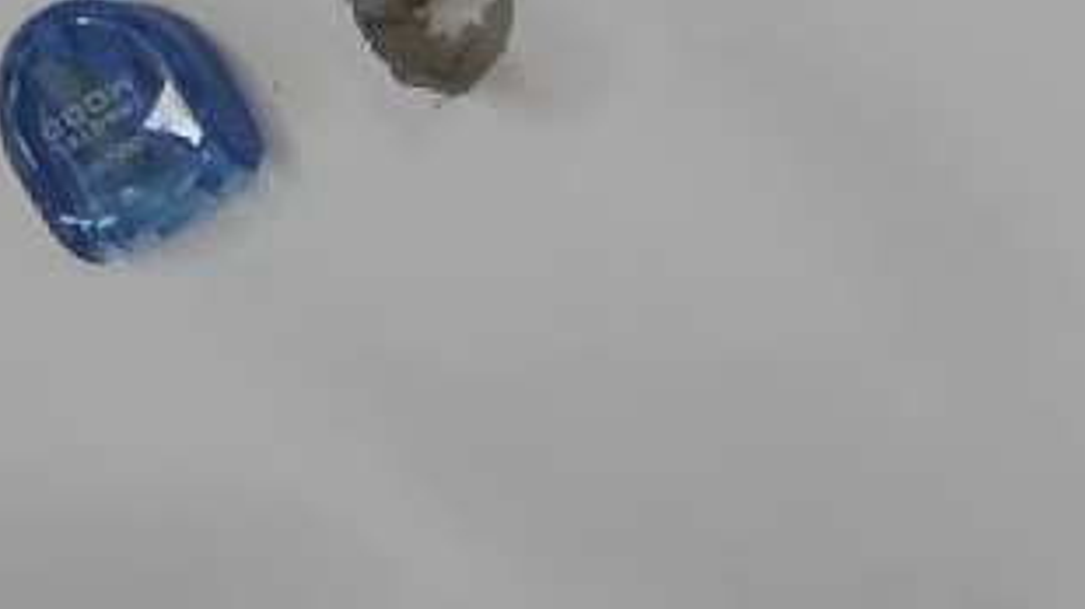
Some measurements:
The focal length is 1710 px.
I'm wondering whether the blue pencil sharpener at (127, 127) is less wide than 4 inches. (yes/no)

Yes.

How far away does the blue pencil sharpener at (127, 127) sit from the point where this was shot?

The blue pencil sharpener at (127, 127) sits about 10.8 inches away.

